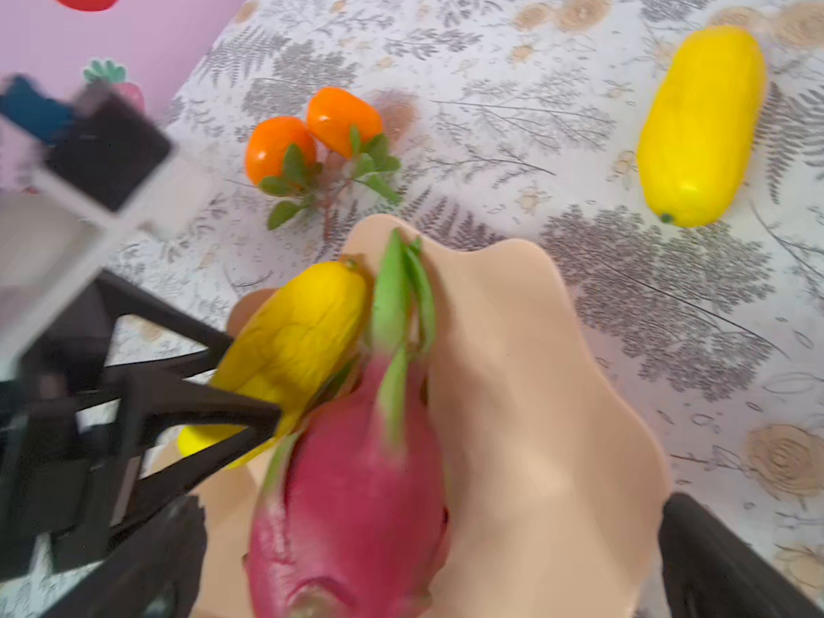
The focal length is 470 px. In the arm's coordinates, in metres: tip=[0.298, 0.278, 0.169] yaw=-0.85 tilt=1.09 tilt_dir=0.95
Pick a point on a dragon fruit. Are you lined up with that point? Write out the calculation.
Dragon fruit: pixel (350, 526)
Spot straight below the gripper: (555, 548)
Gap right in the image ≈ -0.066 m
Gap up in the image ≈ 0.006 m
Image right, in the arm's axes = (cos(yaw), sin(yaw)) = (cos(-0.85), sin(-0.85)) = (0.660, -0.751)
Image up, in the arm's axes = (-sin(yaw), cos(yaw)) = (0.751, 0.660)
Move = gap right · image right + gap up · image up = -0.066 · (0.660, -0.751) + 0.006 · (0.751, 0.660) = (-0.039, 0.054) m
Goal = tip + move = (0.298, 0.278) + (-0.039, 0.054) = (0.259, 0.332) m
Distance to move = √((-0.039)² + 0.054²) = 0.067 m
Lined up (within 0.02 m)? 0.067 ≥ 0.02, so no
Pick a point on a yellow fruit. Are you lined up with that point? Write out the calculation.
Yellow fruit: pixel (696, 143)
Spot straight below the gripper: (555, 548)
Gap right in the image ≈ 0.097 m
Gap up in the image ≈ 0.153 m
Image right, in the arm's axes = (cos(yaw), sin(yaw)) = (cos(-0.85), sin(-0.85)) = (0.660, -0.751)
Image up, in the arm's axes = (-sin(yaw), cos(yaw)) = (0.751, 0.660)
Move = gap right · image right + gap up · image up = 0.097 · (0.660, -0.751) + 0.153 · (0.751, 0.660) = (0.179, 0.028) m
Goal = tip + move = (0.298, 0.278) + (0.179, 0.028) = (0.477, 0.306) m
Distance to move = √(0.179² + 0.028²) = 0.181 m
Lined up (within 0.02 m)? 0.181 ≥ 0.02, so no
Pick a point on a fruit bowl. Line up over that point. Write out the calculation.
Fruit bowl: pixel (553, 457)
Spot straight below the gripper: (555, 548)
Gap right in the image ≈ 0.003 m
Gap up in the image ≈ 0.034 m
Image right, in the arm's axes = (cos(yaw), sin(yaw)) = (cos(-0.85), sin(-0.85)) = (0.660, -0.751)
Image up, in the arm's axes = (-sin(yaw), cos(yaw)) = (0.751, 0.660)
Move = gap right · image right + gap up · image up = 0.003 · (0.660, -0.751) + 0.034 · (0.751, 0.660) = (0.028, 0.020) m
Goal = tip + move = (0.298, 0.278) + (0.028, 0.020) = (0.326, 0.298) m
Distance to move = √(0.028² + 0.020²) = 0.034 m
Lined up to begin with (within 0.02 m)? 0.034 ≥ 0.02, so no
